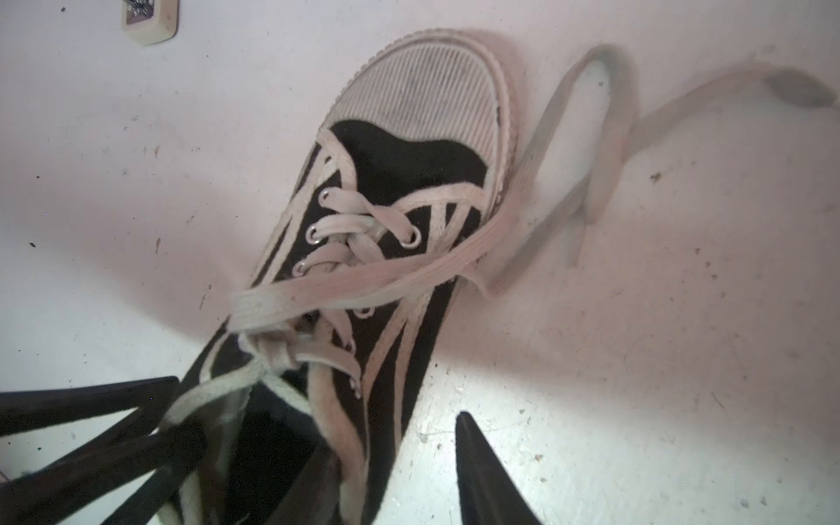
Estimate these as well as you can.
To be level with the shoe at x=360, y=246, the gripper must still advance 5.3 centimetres.
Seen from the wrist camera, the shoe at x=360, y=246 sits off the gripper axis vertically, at 3.7 centimetres up.
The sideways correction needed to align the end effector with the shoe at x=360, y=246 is 2.1 centimetres to the left.
